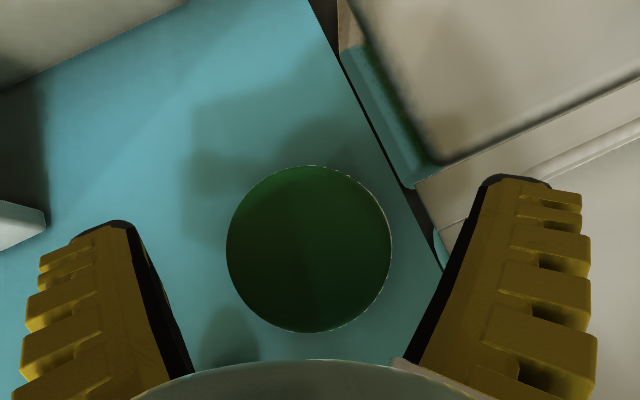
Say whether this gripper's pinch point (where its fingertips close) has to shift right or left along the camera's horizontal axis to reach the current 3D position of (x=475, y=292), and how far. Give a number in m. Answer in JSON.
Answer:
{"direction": "right", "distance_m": 0.032}

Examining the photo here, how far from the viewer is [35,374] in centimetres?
7.2

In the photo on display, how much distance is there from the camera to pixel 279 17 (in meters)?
0.195

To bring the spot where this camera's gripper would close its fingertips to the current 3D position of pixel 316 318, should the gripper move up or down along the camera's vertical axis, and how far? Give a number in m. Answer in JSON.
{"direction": "down", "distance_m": 0.019}

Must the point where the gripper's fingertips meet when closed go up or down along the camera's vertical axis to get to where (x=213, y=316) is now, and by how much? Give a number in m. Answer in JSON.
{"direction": "down", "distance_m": 0.042}

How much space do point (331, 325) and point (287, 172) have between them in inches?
1.75

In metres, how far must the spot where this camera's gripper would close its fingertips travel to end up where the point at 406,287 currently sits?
0.079

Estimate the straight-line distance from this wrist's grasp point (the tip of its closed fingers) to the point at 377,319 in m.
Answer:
0.078

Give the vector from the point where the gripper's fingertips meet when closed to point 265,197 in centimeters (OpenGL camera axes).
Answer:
(-1.2, 1.5, 0.8)

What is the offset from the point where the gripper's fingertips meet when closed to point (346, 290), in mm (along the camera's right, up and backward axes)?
(11, -11, 12)

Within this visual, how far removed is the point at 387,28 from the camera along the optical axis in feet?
0.688

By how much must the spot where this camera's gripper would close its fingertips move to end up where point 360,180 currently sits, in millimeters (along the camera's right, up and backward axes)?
(23, 23, -67)

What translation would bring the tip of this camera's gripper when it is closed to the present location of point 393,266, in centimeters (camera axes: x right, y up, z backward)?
(3.8, -1.7, -6.1)

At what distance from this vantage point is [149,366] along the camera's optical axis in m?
0.068

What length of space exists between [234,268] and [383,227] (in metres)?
0.044

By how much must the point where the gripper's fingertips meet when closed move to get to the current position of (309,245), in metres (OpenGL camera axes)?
(0.000, 0.001, 0.010)

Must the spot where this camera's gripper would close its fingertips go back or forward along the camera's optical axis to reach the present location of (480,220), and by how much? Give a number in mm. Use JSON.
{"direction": "back", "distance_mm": 25}

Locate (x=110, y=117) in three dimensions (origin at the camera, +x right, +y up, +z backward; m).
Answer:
(-0.107, 0.042, -0.196)

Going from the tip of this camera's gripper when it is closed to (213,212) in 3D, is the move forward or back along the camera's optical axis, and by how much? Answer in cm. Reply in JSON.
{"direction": "forward", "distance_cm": 7.0}

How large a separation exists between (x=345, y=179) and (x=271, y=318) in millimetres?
44
